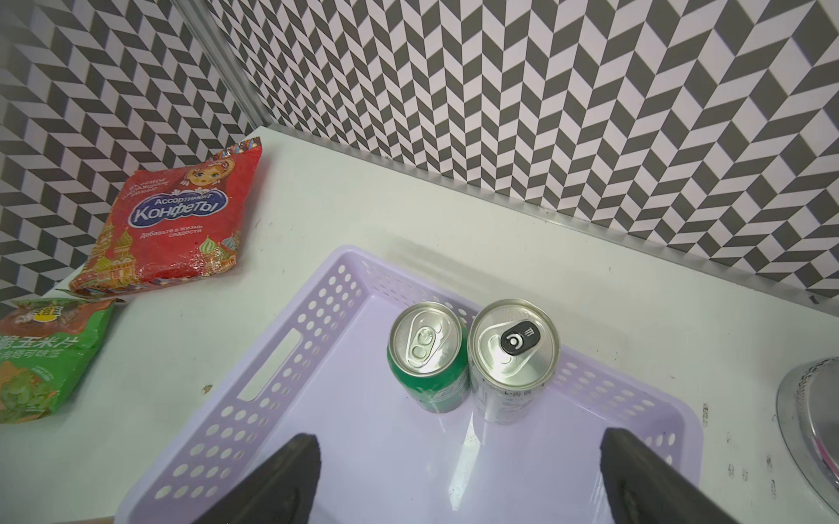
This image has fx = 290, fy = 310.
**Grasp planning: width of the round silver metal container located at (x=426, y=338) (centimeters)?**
5.2 cm

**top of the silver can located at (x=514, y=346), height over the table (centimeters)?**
14.7 cm

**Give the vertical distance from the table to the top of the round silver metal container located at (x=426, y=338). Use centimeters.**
12.0 cm

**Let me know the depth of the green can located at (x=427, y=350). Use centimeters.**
21.1 cm

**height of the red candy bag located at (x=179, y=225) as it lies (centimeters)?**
4.3 cm

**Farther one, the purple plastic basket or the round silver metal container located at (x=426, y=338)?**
the purple plastic basket

